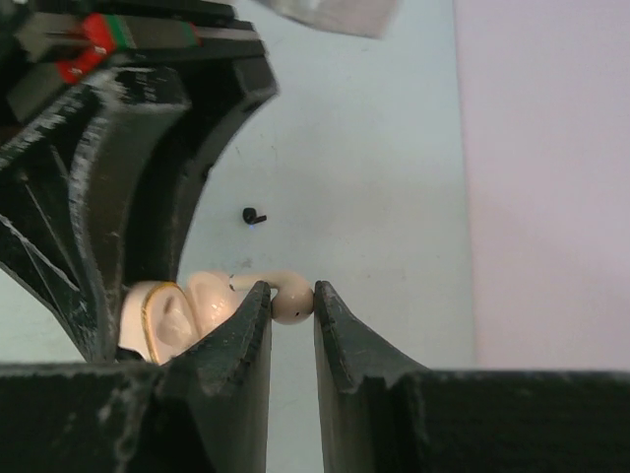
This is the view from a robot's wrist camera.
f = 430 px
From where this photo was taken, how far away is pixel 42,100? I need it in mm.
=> 102
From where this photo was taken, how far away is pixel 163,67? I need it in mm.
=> 97
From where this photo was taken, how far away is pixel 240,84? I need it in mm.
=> 120
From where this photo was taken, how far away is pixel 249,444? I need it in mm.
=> 68
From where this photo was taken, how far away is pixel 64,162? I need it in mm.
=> 114
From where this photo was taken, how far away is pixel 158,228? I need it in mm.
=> 154
